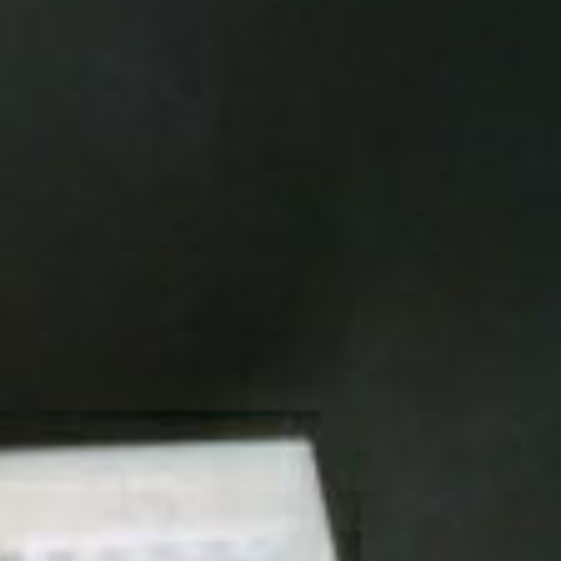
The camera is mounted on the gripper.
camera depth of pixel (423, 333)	114 millimetres
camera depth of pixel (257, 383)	111 millimetres
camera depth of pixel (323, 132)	109 millimetres
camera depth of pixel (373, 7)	108 millimetres
